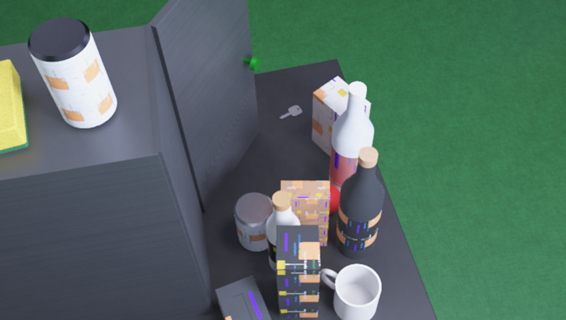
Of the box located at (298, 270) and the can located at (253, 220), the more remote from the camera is the can.
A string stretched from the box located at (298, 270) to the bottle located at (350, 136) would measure 28 cm.
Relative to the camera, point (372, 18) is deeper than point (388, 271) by 136 cm.
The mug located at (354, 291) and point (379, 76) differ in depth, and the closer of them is the mug located at (354, 291).
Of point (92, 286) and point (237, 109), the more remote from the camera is point (237, 109).
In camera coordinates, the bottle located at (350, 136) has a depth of 110 cm.
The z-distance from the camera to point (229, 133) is 121 cm.
